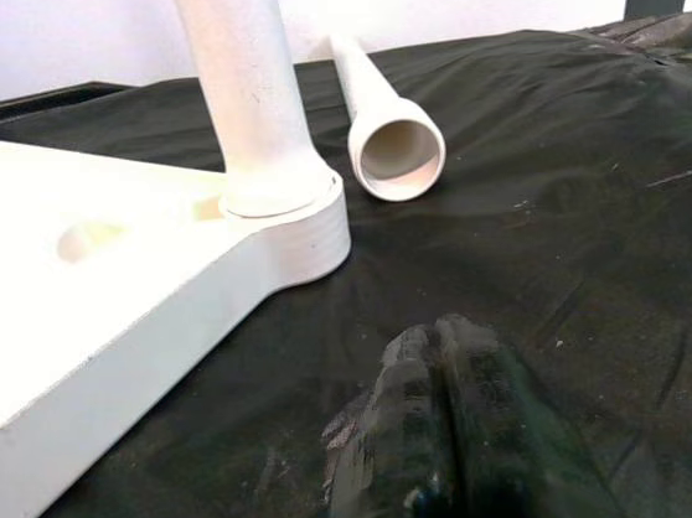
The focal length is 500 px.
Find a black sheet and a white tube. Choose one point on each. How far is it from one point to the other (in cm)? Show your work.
Black sheet: pixel (604, 219), depth ≈ 23.6 cm
White tube: pixel (277, 172), depth ≈ 19.5 cm
Difference in the image plane ≈ 14.5 cm
Depth difference = 23.6 − 19.5 = 4.1 cm
Total distance = √(difference in the image plane² + depth difference²) = √(14.5² + 4.1²) = 15.1 cm
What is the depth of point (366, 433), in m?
0.065
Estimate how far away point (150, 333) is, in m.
0.162
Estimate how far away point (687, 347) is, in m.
0.173
